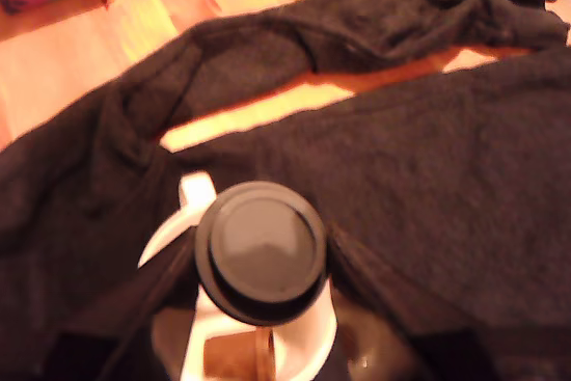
### Based on this photo, what's the distance between the dark grey coffee capsule near <260, 248> and the orange-brown capsule near <237, 356>?
[A] 0.225 metres
[B] 0.140 metres
[C] 0.087 metres
[D] 0.054 metres
B

### For my lab report, what is the width of the dark grey coffee capsule near <260, 248>?
[A] 0.008 metres
[B] 0.016 metres
[C] 0.031 metres
C

### Which of the two, the coffee cup or the dark grey coffee capsule near <260, 248>, is further from the camera?
[A] the coffee cup
[B] the dark grey coffee capsule
A

